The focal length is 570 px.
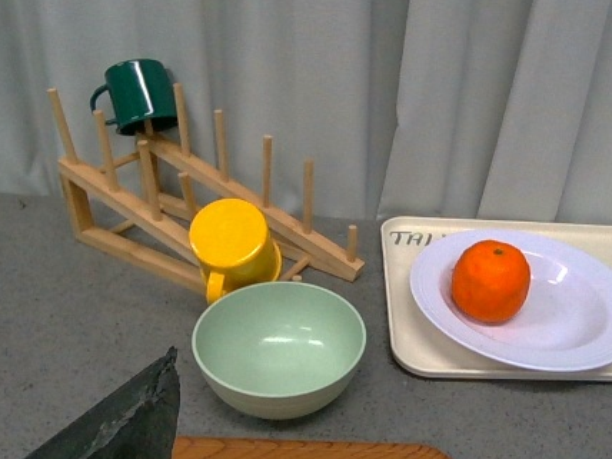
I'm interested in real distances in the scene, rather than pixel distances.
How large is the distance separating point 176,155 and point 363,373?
1.131 feet

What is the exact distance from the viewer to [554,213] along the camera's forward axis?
696mm

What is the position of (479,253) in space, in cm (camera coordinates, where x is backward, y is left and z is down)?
(-52.0, -16.2, 2.2)

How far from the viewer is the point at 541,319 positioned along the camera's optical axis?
21.75 inches

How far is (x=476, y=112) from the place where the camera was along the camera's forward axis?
660 millimetres

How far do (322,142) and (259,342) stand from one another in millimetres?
283

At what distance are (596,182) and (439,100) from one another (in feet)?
0.75

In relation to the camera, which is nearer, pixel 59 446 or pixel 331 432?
pixel 59 446

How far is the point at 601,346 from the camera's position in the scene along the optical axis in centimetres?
49.4

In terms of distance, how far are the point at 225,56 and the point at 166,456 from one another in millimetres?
626

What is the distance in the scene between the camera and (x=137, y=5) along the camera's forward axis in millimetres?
660

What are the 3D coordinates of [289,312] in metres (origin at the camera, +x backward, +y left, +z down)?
(-0.504, 0.014, 0.073)

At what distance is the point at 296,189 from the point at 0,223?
357mm

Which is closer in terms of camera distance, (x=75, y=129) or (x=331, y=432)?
(x=331, y=432)

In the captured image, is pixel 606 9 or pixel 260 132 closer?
pixel 606 9

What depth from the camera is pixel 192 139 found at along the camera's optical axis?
0.72 meters

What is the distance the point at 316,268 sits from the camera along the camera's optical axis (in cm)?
63.3

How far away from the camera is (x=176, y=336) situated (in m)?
0.54

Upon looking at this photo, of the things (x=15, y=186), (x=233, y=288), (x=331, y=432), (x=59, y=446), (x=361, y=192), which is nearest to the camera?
(x=59, y=446)

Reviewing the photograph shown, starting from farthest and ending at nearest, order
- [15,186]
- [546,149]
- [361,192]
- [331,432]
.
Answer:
[15,186]
[361,192]
[546,149]
[331,432]

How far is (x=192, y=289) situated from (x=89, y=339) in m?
0.11

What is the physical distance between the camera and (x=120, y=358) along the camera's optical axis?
50.9cm

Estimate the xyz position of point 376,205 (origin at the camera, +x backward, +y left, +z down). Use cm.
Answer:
(-73.2, -9.1, -3.1)
